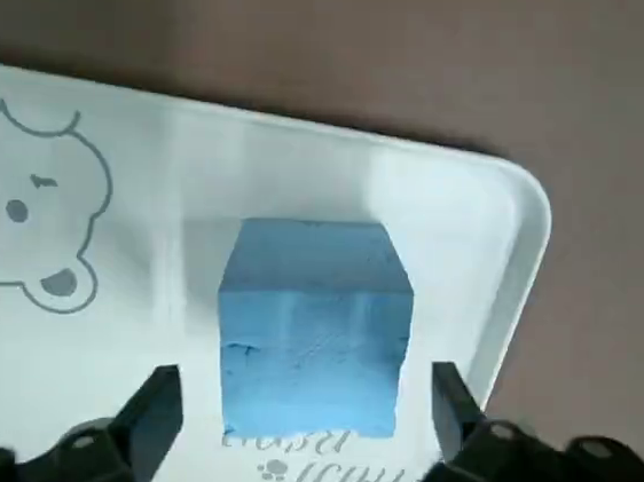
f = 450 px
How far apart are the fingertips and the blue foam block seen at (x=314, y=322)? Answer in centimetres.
1.7 cm
